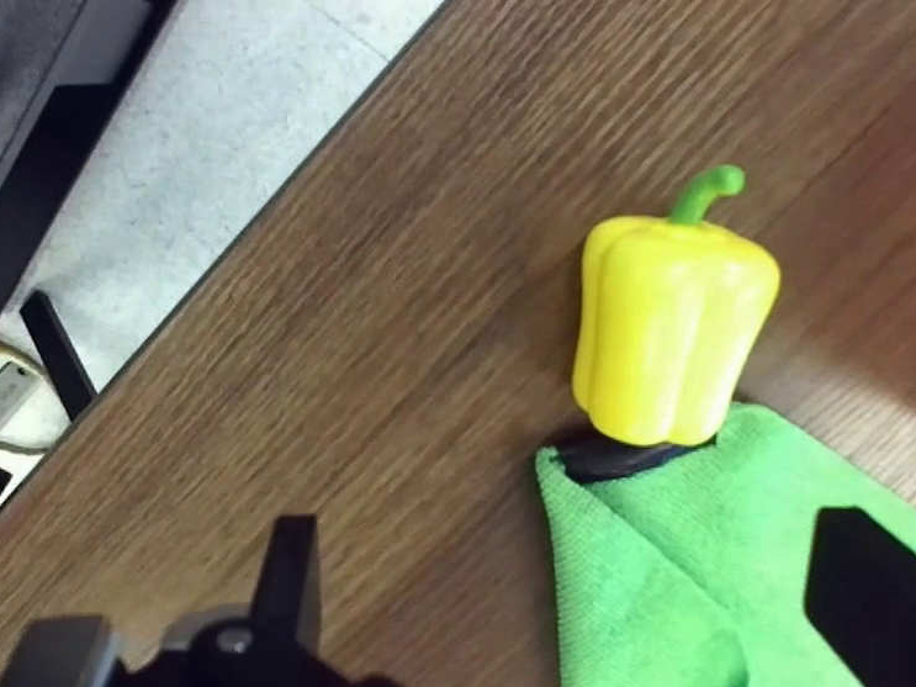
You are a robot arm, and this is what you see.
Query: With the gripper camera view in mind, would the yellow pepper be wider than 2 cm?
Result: Yes.
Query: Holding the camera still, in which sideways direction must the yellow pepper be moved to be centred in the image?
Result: Left.
